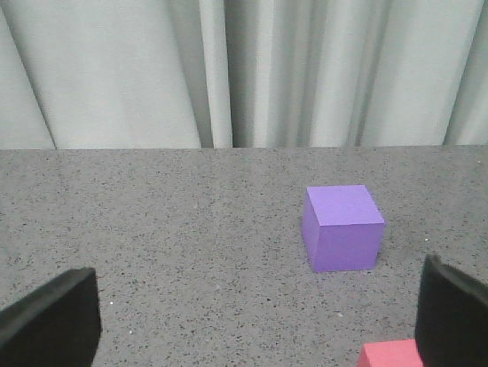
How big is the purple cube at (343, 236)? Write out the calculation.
True size ≈ 8.1 cm
Edge pixels: (341, 186), (345, 270)
Apparent size = √((345 - 341)² + (270 - 186)²) = 84 px
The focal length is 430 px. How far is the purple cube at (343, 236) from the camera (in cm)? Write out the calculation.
Depth = focal length · true size / apparent size = 430 · 8.1 / 84 = 41.5 cm
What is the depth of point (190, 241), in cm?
45.4
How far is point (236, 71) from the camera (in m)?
0.586
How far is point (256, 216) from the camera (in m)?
0.490
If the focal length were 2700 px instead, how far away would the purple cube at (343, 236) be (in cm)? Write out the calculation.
Depth = focal length · true size / apparent size = 2700 · 8.1 / 84 = 260.4 cm
